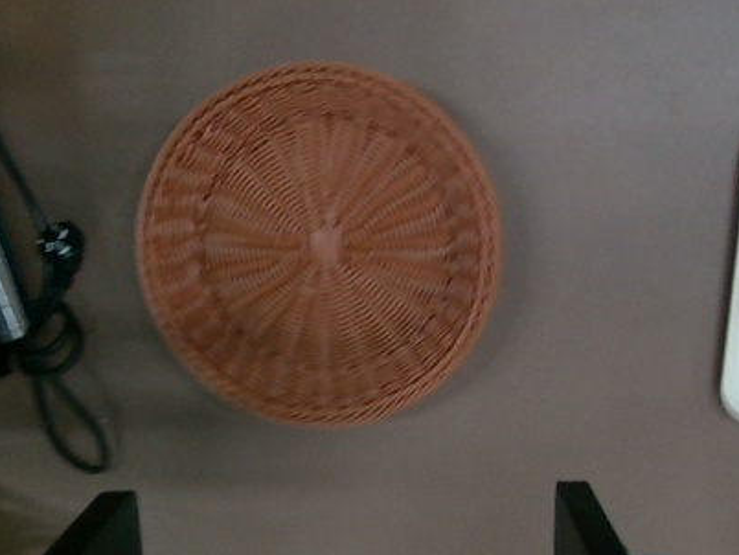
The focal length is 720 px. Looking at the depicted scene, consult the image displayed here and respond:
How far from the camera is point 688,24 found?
567 mm

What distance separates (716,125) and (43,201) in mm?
590

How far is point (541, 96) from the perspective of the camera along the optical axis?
0.591m

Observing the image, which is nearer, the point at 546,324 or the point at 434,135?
the point at 434,135

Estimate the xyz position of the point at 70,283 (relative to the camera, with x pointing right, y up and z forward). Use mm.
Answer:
(-264, -5, 665)

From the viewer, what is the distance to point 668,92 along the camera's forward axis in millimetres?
577

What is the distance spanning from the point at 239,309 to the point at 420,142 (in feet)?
0.698

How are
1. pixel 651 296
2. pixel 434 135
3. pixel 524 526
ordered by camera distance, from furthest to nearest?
pixel 524 526 > pixel 651 296 > pixel 434 135

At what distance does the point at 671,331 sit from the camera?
60.7 centimetres

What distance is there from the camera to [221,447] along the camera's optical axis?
675mm

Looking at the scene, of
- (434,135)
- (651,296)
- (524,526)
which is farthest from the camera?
(524,526)

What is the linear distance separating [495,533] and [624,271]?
0.883 feet

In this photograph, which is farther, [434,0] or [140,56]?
[140,56]

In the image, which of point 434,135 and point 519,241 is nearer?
point 434,135

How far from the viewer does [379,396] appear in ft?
1.975

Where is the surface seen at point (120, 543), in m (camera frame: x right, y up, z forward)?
(-0.046, -0.050, 0.140)

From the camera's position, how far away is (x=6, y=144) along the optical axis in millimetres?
655

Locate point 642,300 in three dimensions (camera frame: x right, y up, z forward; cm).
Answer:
(24.0, -2.0, 60.6)

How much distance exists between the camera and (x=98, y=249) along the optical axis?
660mm

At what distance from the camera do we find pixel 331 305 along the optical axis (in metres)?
0.627

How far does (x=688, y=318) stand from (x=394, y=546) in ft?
1.116

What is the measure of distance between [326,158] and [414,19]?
5.49 inches

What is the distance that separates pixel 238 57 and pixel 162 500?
0.410 metres
